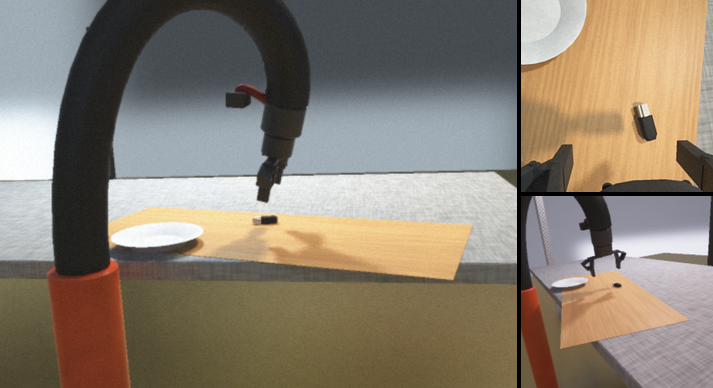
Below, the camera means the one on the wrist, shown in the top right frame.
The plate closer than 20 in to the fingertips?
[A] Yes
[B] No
[A]
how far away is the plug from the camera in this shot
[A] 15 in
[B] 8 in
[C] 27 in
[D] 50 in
[B]
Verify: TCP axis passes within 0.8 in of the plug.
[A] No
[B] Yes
[A]
